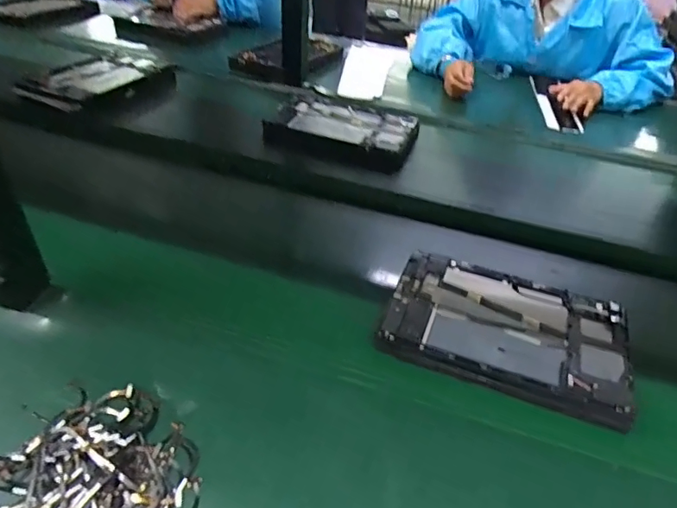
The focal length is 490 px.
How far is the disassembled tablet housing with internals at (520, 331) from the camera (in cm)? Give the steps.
Opposite edges: (383, 312), (634, 395)
Actual span ≈ 27.5 cm
Apparent span = √((634 - 383)² + (395 - 312)²) = 264 px
Distance from the camera = focal length × actual span / apparent span = 490 × 27.5 / 264 = 51.0 cm
